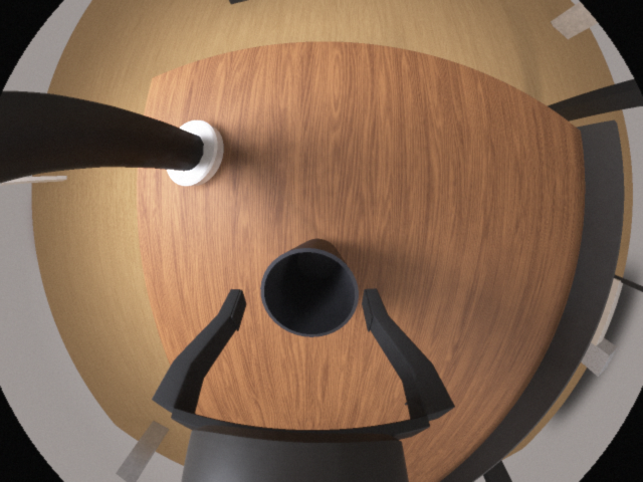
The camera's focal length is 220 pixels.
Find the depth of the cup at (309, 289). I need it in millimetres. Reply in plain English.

Maybe 246 mm.

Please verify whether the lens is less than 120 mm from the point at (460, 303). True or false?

False.

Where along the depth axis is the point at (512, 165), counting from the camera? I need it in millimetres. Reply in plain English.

230 mm from the camera.

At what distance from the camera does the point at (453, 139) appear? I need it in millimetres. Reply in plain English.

232 mm.

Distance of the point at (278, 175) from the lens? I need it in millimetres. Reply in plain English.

Estimated at 254 mm.

